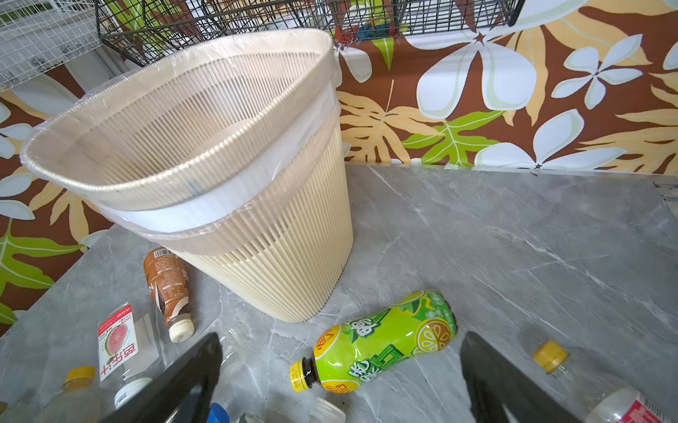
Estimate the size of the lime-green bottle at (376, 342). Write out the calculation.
True size ≈ 20.5 cm
Edges: (291, 383), (450, 308)
Size in the image = √((450 − 291)² + (383 − 308)²) = 176 px
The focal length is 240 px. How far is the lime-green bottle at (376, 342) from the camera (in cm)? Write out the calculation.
Distance = focal length × true size / size in the image = 240 × 20.5 / 176 = 28.0 cm
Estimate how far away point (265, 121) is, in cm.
15.2
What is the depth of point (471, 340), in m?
0.09
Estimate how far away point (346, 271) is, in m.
0.41
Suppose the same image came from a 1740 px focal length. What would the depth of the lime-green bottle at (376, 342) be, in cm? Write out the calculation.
Distance = focal length × true size / size in the image = 1740 × 20.5 / 176 = 202.7 cm
